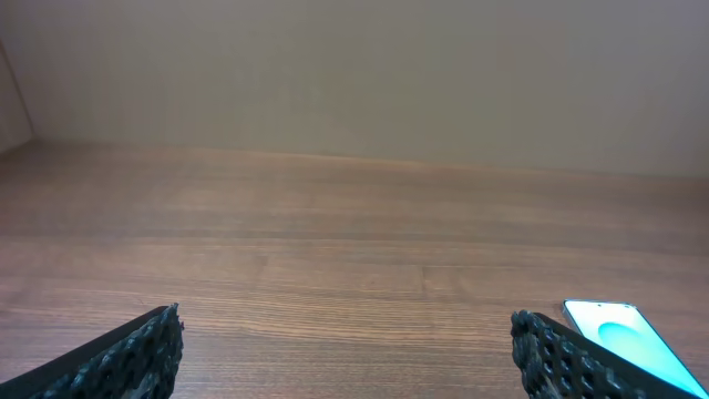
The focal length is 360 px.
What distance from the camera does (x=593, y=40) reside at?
0.533 m

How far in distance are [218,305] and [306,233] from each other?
0.135 meters

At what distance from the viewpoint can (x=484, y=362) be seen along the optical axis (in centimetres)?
28.8

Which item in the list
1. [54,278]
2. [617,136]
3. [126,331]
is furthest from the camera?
[617,136]

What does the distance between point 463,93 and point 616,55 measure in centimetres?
23.3

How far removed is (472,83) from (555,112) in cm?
15.1

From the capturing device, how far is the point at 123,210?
0.447 m

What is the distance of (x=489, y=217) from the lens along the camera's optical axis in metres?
0.483

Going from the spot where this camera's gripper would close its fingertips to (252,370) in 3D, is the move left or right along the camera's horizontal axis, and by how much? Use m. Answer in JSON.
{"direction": "left", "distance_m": 0.077}

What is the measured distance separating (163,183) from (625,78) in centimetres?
72.2

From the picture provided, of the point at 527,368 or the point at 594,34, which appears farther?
the point at 594,34

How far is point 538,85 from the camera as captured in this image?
0.569 meters

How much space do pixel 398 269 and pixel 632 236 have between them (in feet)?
1.079

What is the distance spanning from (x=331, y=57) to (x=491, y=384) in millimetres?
477

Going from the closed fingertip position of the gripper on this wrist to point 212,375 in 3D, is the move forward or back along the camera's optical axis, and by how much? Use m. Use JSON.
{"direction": "forward", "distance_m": 0.168}

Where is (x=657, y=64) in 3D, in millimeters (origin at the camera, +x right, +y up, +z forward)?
(468, 210, 550)

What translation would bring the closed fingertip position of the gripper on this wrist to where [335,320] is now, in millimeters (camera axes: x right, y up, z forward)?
(-17, -72, 221)

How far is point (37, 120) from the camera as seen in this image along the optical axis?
0.608m

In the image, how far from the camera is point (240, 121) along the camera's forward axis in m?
0.605

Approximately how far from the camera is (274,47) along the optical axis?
0.546 metres

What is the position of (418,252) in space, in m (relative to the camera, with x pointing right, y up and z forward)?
(0.071, -0.059, 0.408)

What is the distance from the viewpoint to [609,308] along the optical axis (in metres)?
0.336

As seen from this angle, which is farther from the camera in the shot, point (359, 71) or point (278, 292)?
point (359, 71)

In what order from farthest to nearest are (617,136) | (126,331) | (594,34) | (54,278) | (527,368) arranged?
(617,136) > (594,34) > (54,278) > (527,368) > (126,331)

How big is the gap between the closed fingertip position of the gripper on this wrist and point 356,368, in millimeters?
205

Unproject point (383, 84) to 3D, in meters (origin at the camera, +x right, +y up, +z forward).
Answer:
(0.045, 0.184, 0.571)

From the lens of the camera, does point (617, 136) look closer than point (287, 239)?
No
